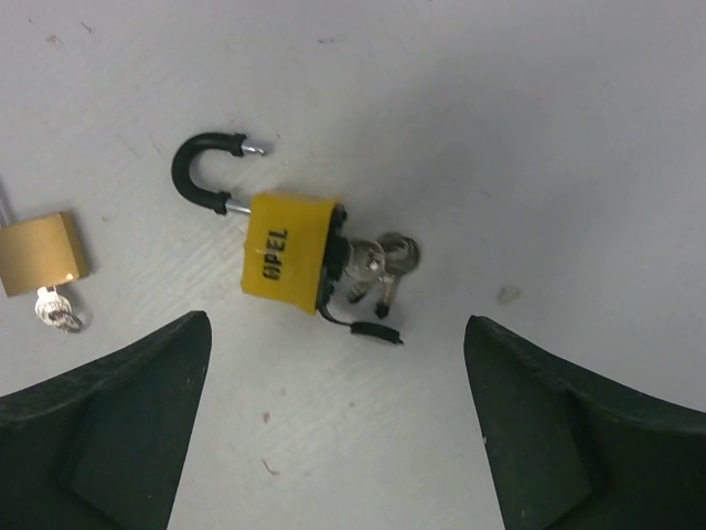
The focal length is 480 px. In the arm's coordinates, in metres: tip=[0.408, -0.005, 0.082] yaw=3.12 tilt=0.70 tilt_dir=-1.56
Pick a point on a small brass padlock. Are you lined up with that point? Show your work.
Small brass padlock: pixel (35, 247)
Spot straight below the gripper: (341, 282)
Error right in the picture ≈ -0.137 m
Error up in the picture ≈ 0.014 m
Picture right, in the arm's axes = (cos(yaw), sin(yaw)) = (cos(3.12), sin(3.12)) = (-1.000, 0.022)
Picture up, in the arm's axes = (-sin(yaw), cos(yaw)) = (-0.022, -1.000)
Move = error right × picture right + error up × picture up = -0.137 × (-1.000, 0.022) + 0.014 × (-0.022, -1.000) = (0.137, -0.017) m
Target = tip + move = (0.408, -0.005) + (0.137, -0.017) = (0.545, -0.022) m
Length of the move = √(0.137² + (-0.017)²) = 0.138 m
Lined up (within 0.02 m)? 0.138 ≥ 0.02, so no
